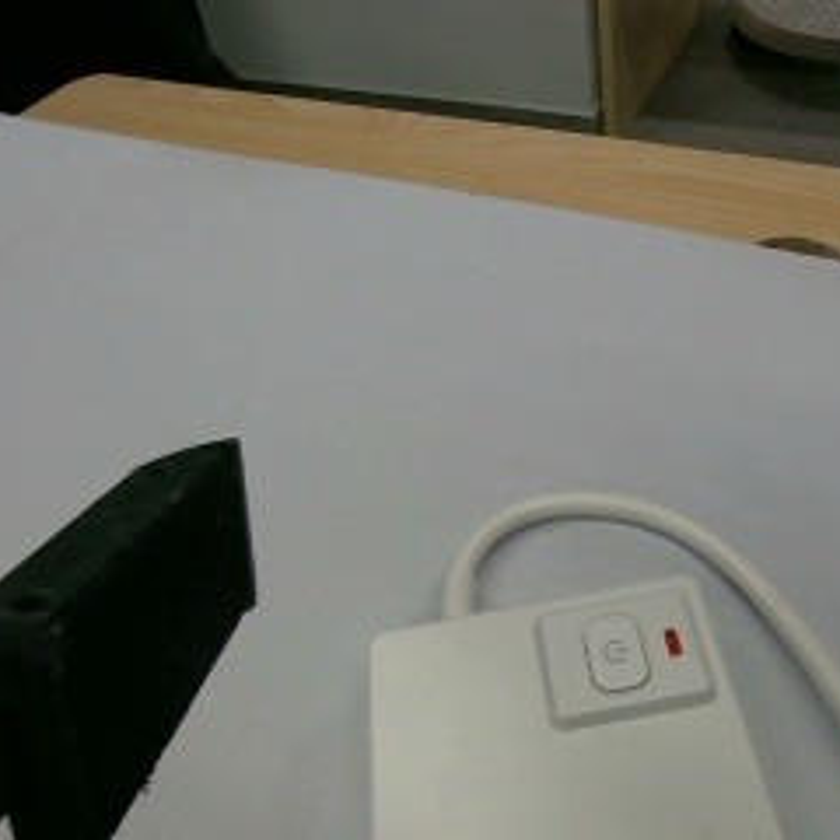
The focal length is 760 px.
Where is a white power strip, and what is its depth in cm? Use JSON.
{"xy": [558, 733], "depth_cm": 17.2}
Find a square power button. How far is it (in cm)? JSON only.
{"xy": [628, 670], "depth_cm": 17.7}
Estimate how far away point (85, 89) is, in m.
0.564
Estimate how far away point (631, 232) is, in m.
0.333
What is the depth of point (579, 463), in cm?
25.3
